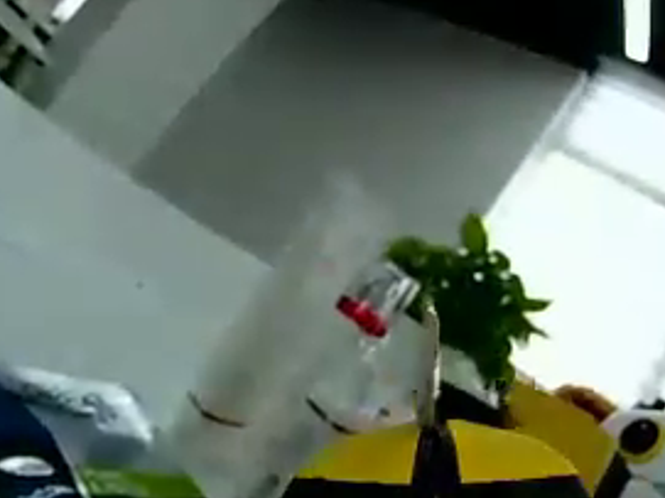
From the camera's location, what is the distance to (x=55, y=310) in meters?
0.31

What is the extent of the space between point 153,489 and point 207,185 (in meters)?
3.15

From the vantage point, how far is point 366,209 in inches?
11.61

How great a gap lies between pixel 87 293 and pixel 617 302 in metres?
2.31

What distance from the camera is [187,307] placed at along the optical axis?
546 millimetres

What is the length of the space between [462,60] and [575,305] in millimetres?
1585

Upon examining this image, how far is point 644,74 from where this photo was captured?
239.4 centimetres

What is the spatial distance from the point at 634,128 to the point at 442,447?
2791mm

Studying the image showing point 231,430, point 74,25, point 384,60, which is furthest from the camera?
point 384,60

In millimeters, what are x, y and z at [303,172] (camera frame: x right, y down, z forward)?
(-175, -437, 3010)

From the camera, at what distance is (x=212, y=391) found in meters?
0.28

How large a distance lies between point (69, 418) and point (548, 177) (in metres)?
2.58

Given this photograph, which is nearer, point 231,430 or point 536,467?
point 536,467

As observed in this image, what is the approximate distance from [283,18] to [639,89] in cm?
253.9

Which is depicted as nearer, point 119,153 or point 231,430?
point 231,430

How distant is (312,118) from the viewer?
3.12 metres

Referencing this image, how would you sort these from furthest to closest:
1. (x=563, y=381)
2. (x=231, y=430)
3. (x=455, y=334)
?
1. (x=563, y=381)
2. (x=455, y=334)
3. (x=231, y=430)

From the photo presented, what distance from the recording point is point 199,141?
3417 millimetres

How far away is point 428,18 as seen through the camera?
121.18 inches

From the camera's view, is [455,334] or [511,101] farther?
[511,101]

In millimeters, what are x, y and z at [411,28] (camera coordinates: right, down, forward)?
(478, -1413, 3098)

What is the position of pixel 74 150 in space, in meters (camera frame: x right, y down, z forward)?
(-0.441, -0.149, 0.791)

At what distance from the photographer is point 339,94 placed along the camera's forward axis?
3113 millimetres
